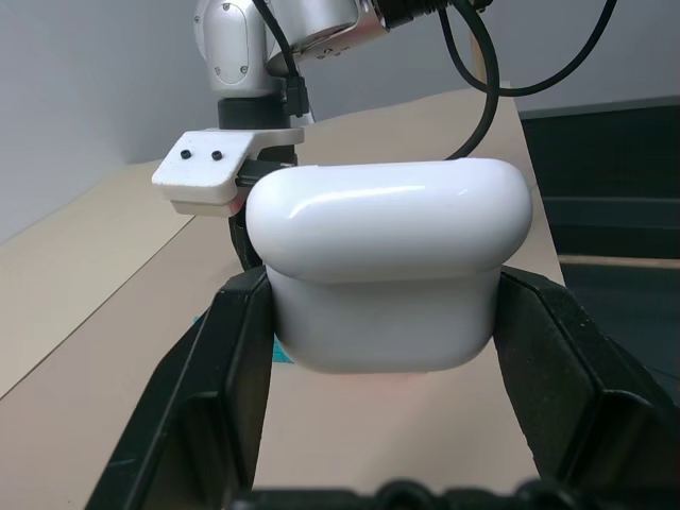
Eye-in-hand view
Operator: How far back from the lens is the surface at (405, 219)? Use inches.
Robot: Around 2.8 inches
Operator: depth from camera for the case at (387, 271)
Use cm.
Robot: Around 7.5 centimeters
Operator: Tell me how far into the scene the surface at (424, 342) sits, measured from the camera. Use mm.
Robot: Around 88 millimeters
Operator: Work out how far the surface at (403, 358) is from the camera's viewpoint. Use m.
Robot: Around 0.090 meters
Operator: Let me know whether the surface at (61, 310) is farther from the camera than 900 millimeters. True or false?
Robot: False
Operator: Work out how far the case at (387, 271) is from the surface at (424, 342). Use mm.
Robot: Around 23 millimeters
